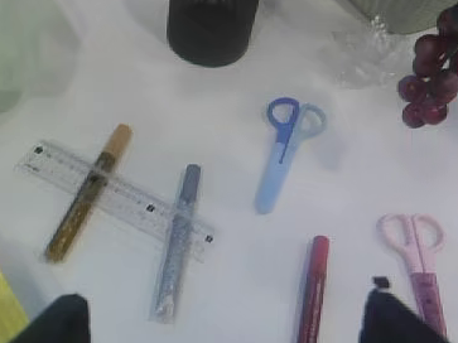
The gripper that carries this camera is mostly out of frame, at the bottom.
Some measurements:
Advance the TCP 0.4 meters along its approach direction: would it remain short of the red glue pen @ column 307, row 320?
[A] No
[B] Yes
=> [A]
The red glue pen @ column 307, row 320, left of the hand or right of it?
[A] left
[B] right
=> [B]
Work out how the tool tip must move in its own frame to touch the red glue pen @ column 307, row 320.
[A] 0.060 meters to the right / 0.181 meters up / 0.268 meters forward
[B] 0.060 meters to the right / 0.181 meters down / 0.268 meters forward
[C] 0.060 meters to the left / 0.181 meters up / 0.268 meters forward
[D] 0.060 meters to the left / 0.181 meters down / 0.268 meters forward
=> [B]
